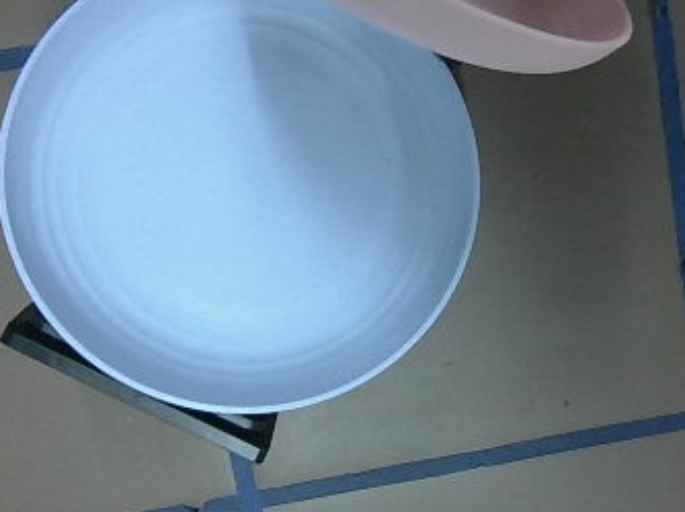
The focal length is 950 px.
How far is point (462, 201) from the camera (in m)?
0.421
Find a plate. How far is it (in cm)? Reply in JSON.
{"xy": [240, 168], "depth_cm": 43.7}
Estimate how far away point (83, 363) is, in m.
0.396
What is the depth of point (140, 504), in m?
0.486
